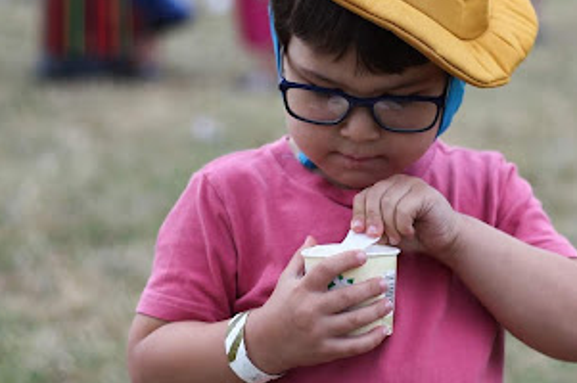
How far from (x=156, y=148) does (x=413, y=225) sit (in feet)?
13.8

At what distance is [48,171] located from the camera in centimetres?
506

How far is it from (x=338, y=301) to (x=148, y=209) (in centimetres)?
328

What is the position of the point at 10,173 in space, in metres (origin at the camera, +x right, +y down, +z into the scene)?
(-1.23, -0.08, 5.03)

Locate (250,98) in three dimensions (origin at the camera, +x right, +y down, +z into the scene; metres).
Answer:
(-0.23, -0.57, 6.84)

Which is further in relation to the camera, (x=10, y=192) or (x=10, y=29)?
(x=10, y=29)

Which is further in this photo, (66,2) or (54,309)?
(66,2)

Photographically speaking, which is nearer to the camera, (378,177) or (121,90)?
(378,177)

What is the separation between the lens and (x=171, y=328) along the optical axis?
1.48 m

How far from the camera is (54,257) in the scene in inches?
158

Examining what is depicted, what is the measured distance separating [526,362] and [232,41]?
6222 millimetres

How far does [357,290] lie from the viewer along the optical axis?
4.46ft

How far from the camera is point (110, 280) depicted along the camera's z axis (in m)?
3.83

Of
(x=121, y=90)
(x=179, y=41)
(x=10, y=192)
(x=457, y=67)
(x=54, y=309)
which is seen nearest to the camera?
(x=457, y=67)

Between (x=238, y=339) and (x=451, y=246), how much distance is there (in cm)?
30

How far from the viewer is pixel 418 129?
56.4 inches

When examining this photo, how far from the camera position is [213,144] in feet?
18.4

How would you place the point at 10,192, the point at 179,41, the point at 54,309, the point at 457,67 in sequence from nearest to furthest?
the point at 457,67, the point at 54,309, the point at 10,192, the point at 179,41

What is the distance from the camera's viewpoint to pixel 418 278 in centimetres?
151

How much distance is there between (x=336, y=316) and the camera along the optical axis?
1360 millimetres

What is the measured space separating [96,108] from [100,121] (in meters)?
0.37

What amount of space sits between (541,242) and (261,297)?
1.32 feet

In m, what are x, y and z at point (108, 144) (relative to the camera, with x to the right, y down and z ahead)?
(-0.90, -0.24, 5.64)
